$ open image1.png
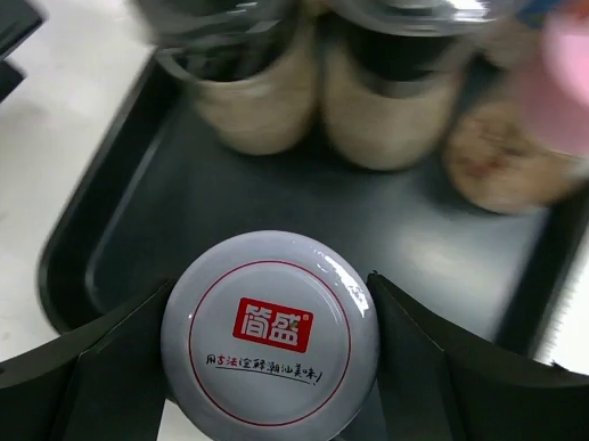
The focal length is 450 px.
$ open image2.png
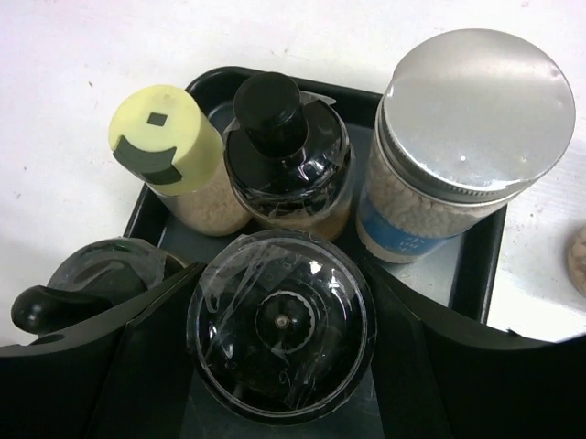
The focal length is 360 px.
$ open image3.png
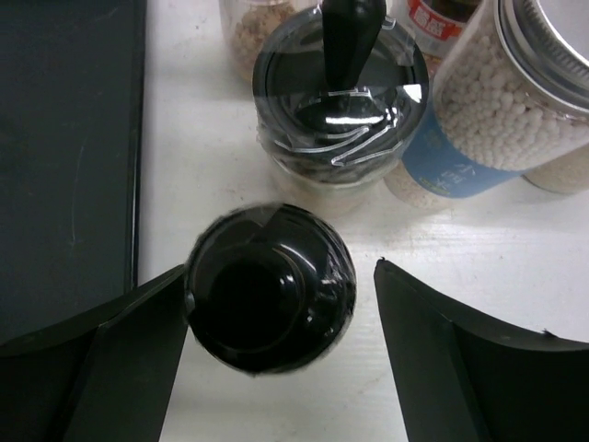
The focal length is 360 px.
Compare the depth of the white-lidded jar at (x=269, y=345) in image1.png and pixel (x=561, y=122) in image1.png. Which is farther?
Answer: pixel (x=561, y=122) in image1.png
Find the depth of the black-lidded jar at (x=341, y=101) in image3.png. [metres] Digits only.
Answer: 0.121
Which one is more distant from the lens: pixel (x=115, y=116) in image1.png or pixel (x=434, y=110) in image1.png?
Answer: pixel (x=115, y=116) in image1.png
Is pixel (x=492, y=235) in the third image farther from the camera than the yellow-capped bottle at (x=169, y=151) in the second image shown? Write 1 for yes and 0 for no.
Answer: 1
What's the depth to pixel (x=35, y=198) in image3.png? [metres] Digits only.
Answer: 0.231
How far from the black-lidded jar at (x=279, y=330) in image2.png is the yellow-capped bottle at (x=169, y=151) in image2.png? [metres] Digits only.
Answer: 0.100
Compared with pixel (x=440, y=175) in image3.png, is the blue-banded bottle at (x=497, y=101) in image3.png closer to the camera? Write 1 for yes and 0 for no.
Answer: 1
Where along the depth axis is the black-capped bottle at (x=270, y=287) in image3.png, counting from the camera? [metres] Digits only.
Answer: 0.100
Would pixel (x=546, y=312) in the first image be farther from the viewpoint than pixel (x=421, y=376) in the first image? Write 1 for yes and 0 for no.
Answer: 1
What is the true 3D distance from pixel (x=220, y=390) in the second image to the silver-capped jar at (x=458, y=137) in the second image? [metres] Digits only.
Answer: 0.104
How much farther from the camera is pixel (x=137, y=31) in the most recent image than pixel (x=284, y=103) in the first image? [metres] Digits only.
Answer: 0.037
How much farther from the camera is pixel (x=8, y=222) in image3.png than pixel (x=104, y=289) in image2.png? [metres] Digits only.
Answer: 0.082
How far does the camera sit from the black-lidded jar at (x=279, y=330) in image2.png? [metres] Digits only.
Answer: 0.110
